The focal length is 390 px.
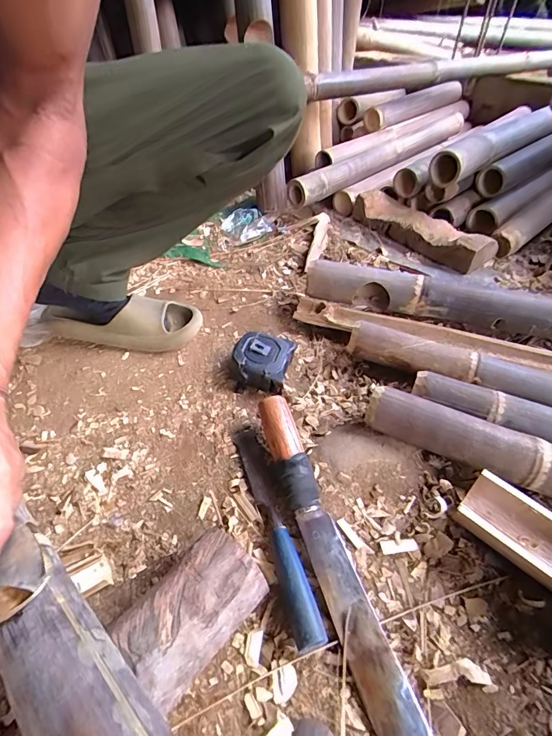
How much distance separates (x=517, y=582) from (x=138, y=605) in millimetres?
338

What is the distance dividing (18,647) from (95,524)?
162 mm

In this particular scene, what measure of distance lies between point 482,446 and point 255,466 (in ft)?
0.81

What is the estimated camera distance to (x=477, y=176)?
84.6 centimetres

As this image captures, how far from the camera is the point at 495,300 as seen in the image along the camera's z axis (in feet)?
1.91

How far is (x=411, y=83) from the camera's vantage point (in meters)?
0.95

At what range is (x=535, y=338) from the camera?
595 mm

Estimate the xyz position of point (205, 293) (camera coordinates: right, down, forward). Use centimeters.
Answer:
(-12.7, -13.4, 70.6)

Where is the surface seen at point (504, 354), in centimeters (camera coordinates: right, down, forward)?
(33.2, -1.9, 57.0)

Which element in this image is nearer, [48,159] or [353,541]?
[48,159]

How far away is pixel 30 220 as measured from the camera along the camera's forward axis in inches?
10.97

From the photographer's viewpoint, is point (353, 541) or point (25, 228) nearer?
point (25, 228)

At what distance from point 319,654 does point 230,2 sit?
1081 millimetres

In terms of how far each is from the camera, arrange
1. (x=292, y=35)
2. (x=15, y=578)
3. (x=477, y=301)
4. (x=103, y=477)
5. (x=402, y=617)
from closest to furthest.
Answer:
1. (x=15, y=578)
2. (x=402, y=617)
3. (x=103, y=477)
4. (x=477, y=301)
5. (x=292, y=35)

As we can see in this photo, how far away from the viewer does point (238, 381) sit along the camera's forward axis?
0.54 metres

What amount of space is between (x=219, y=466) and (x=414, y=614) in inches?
9.45

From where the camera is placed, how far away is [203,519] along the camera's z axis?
40.7 centimetres

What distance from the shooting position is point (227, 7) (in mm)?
800

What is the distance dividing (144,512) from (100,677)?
0.609 ft

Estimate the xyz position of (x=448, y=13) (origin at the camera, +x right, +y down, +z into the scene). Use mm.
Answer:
(767, -1577, 1741)

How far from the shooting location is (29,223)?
0.28 metres

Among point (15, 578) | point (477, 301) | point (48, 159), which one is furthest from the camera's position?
point (477, 301)

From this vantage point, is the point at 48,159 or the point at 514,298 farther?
the point at 514,298
